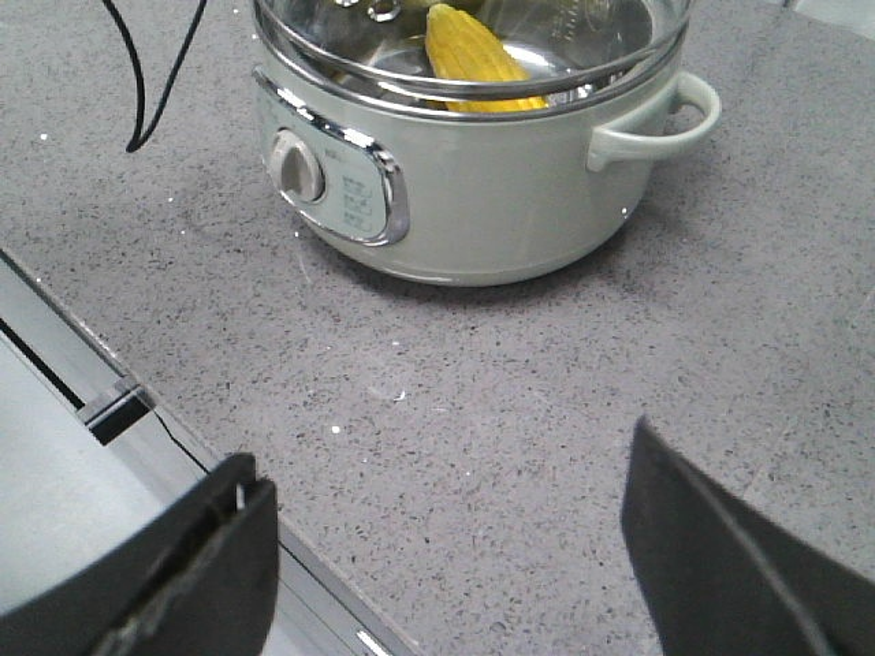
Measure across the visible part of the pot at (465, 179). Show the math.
Real size ≈ 22.5 cm
Opposite edges: (261, 143), (696, 143)
Apparent size = 696 - 261 = 435 px
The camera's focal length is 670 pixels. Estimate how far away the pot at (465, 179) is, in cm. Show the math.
Depth = focal length × real size / apparent size = 670 × 22.5 / 435 = 34.7 cm
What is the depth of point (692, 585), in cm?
8.9
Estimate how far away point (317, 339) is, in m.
0.39
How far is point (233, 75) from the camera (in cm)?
55.7
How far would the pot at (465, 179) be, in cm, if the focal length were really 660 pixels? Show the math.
Depth = focal length × real size / apparent size = 660 × 22.5 / 435 = 34.1 cm
